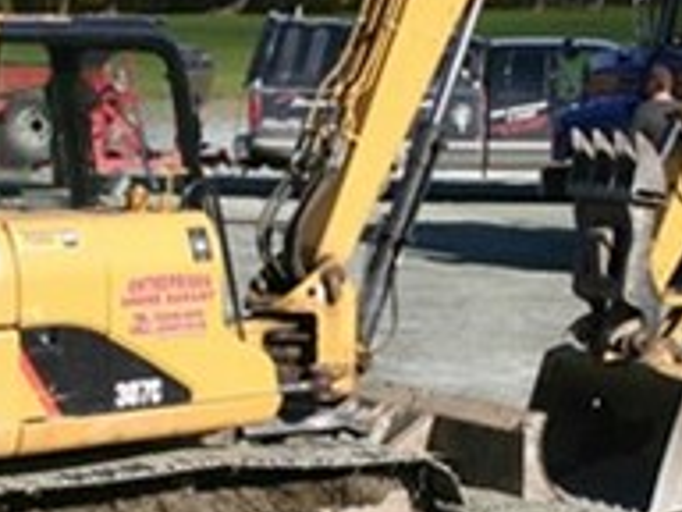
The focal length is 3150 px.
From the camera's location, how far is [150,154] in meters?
13.3

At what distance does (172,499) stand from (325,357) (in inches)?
53.9

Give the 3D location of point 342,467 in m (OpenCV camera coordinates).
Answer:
(0.01, 0.90, 13.35)

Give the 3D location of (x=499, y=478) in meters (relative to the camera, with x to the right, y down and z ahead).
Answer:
(0.73, 1.03, 14.55)

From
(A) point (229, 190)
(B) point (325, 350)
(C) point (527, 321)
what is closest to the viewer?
(B) point (325, 350)

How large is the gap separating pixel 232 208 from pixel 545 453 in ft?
51.2

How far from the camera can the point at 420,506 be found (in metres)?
13.7

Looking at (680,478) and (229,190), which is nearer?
(680,478)

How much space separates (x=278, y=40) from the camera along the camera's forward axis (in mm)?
32755

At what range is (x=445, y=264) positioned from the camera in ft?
83.8

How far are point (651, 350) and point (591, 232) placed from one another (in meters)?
0.65

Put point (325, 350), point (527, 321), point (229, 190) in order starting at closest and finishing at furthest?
point (325, 350) < point (527, 321) < point (229, 190)

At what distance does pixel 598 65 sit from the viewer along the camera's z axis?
29.5 meters

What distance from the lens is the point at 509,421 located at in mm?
14555

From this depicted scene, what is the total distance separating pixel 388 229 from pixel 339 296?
0.75 metres

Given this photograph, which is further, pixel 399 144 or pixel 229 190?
pixel 229 190

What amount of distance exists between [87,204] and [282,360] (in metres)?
1.48

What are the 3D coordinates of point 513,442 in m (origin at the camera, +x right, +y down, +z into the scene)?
(0.79, 0.86, 14.47)

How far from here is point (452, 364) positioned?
1981 centimetres

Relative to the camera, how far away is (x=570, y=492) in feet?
48.5

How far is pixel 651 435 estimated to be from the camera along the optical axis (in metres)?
14.6

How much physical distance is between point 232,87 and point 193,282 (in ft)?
125
